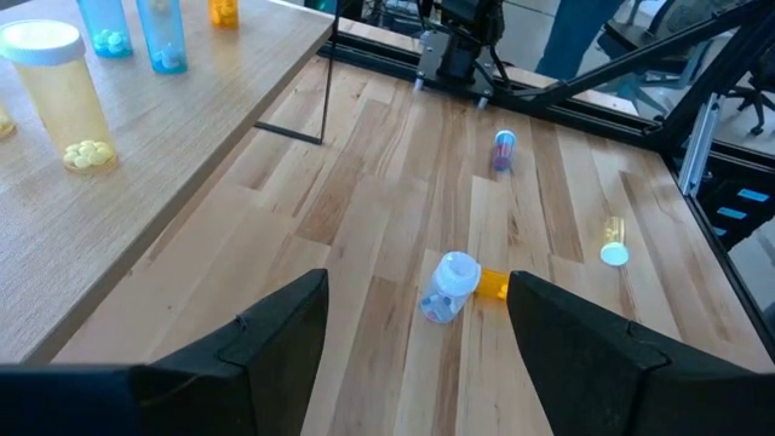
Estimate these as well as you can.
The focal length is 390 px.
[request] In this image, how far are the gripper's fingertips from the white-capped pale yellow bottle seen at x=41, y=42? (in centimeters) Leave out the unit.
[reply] 17.4
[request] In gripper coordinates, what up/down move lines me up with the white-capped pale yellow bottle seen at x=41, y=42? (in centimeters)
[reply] up: 6.9
